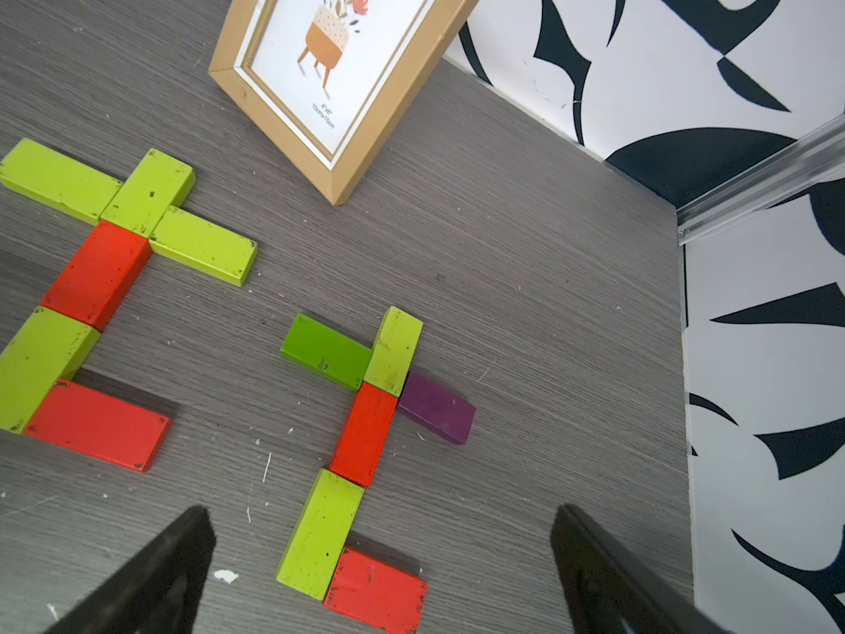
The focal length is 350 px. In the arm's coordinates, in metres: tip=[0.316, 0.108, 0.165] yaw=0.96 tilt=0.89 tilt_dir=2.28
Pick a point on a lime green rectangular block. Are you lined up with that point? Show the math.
Lime green rectangular block: at (310, 556)
Spot straight below the gripper: (324, 495)
Error right in the image ≈ -0.005 m
Error up in the image ≈ -0.030 m
Image right, in the arm's axes = (cos(yaw), sin(yaw)) = (cos(0.96), sin(0.96)) = (0.574, 0.819)
Image up, in the arm's axes = (-sin(yaw), cos(yaw)) = (-0.819, 0.574)
Move = error right × image right + error up × image up = -0.005 × (0.574, 0.819) + (-0.030) × (-0.819, 0.574) = (0.022, -0.021) m
Goal = tip + move = (0.316, 0.108) + (0.022, -0.021) = (0.338, 0.087) m
Length of the move = √(0.022² + (-0.021)²) = 0.030 m
Lined up (within 0.02 m)? 0.030 ≥ 0.02, so no
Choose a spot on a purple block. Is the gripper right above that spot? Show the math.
Purple block: at (430, 403)
Spot straight below the gripper: (324, 495)
Error right in the image ≈ 0.073 m
Error up in the image ≈ 0.057 m
Image right, in the arm's axes = (cos(yaw), sin(yaw)) = (cos(0.96), sin(0.96)) = (0.574, 0.819)
Image up, in the arm's axes = (-sin(yaw), cos(yaw)) = (-0.819, 0.574)
Move = error right × image right + error up × image up = 0.073 × (0.574, 0.819) + 0.057 × (-0.819, 0.574) = (-0.005, 0.093) m
Goal = tip + move = (0.316, 0.108) + (-0.005, 0.093) = (0.311, 0.201) m
Length of the move = √((-0.005)² + 0.093²) = 0.093 m
Lined up (within 0.02 m)? 0.093 ≥ 0.02, so no
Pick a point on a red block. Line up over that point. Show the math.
Red block: at (85, 421)
Spot straight below the gripper: (324, 495)
Error right in the image ≈ -0.131 m
Error up in the image ≈ 0.034 m
Image right, in the arm's axes = (cos(yaw), sin(yaw)) = (cos(0.96), sin(0.96)) = (0.574, 0.819)
Image up, in the arm's axes = (-sin(yaw), cos(yaw)) = (-0.819, 0.574)
Move = error right × image right + error up × image up = -0.131 × (0.574, 0.819) + 0.034 × (-0.819, 0.574) = (-0.103, -0.088) m
Goal = tip + move = (0.316, 0.108) + (-0.103, -0.088) = (0.213, 0.020) m
Length of the move = √((-0.103)² + (-0.088)²) = 0.135 m
Lined up to begin with (within 0.02 m)? 0.135 ≥ 0.02, so no
